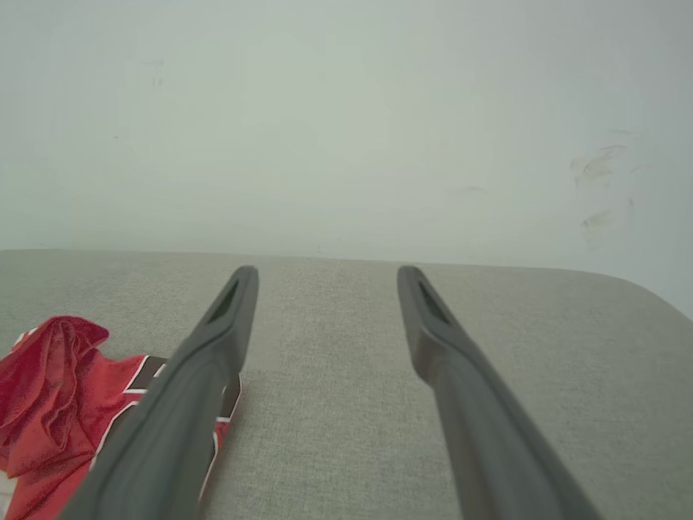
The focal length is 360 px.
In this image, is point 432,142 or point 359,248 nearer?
point 432,142

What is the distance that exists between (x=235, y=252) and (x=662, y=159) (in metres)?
0.746

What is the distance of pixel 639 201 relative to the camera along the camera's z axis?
0.588 meters

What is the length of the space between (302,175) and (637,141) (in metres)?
0.534

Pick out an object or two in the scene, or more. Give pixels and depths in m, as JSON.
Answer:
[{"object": "garment", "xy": [37, 390], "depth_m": 0.200}]

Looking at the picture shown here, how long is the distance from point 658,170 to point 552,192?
0.523 feet

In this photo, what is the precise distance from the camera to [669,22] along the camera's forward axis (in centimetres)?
48.7

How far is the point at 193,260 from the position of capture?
49.5 cm

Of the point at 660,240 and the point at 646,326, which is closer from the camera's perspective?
the point at 646,326

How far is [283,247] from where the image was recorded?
26.95 inches

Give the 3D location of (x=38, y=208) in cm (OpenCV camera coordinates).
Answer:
(-67.4, -11.3, 71.2)

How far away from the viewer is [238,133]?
60.6cm

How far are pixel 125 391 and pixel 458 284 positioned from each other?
1.179 feet

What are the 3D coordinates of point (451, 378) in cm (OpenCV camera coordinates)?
(2.2, 2.5, 7.5)

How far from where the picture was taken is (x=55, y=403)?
0.201 metres

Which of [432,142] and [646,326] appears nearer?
[646,326]

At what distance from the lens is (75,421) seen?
205 mm

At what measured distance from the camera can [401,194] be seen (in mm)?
624
